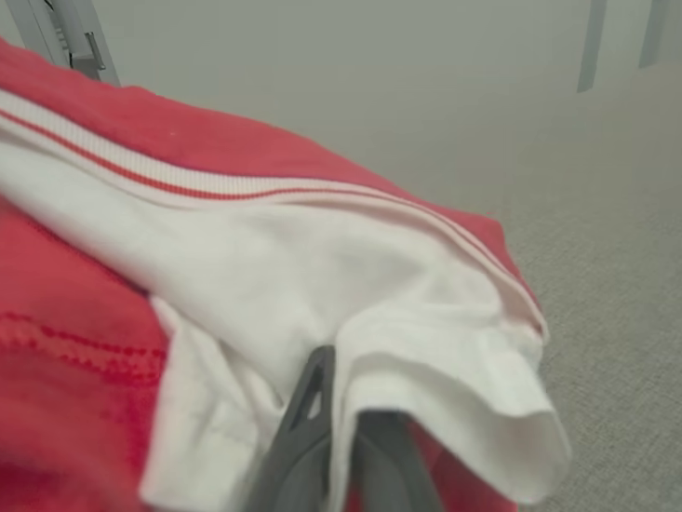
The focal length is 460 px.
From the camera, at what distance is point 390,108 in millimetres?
783

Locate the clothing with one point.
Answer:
(300, 262)

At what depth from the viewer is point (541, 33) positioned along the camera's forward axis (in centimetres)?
97.6

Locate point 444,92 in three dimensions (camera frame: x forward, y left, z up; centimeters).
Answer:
(85.1, -18.1, 28.4)

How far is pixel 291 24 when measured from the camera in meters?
0.627

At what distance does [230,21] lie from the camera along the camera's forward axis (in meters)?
0.576

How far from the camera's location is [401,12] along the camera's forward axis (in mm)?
728

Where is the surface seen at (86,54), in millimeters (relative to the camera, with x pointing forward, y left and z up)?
(493, 263, 206)

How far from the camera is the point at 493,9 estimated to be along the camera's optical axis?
0.855m

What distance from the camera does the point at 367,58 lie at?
2.367ft

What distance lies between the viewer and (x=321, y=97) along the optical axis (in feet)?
2.275
